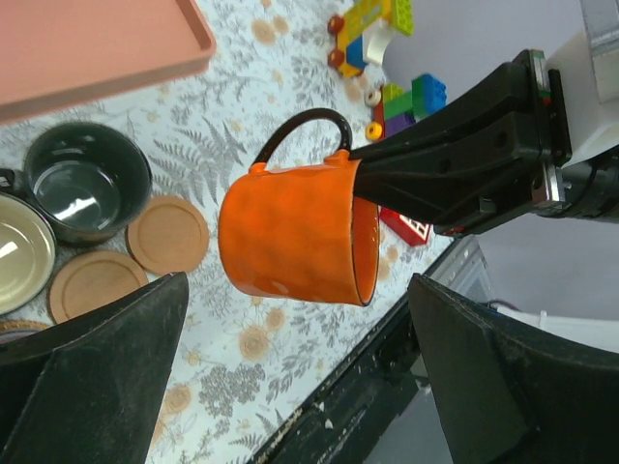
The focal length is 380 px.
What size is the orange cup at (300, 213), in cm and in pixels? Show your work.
Actual size ≈ 11.7 cm
Edges: (293, 299), (309, 109)
Size in pixels = √((309 - 293)² + (299 - 109)²) = 191 px
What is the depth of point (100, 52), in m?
0.39
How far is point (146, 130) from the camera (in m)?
0.42
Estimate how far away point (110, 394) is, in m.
0.09
